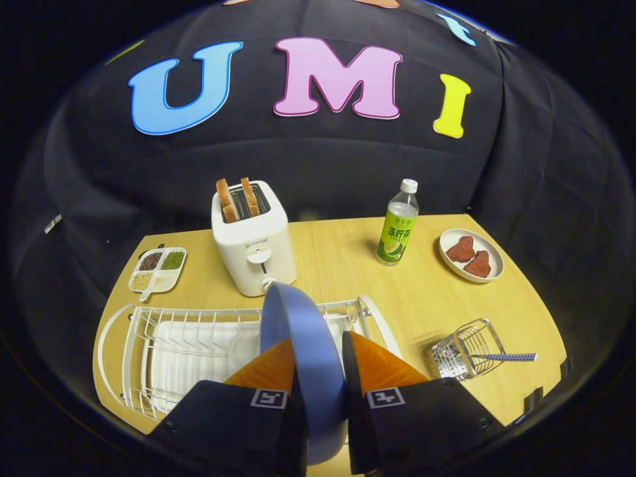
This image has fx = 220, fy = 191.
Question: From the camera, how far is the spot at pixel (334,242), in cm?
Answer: 53.3

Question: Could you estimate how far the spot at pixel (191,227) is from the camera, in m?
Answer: 0.589

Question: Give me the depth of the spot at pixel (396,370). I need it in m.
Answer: 0.081

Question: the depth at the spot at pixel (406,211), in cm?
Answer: 37.0

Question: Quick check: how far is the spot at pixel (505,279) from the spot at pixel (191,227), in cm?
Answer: 91.6

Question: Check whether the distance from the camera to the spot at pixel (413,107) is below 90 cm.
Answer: Yes.

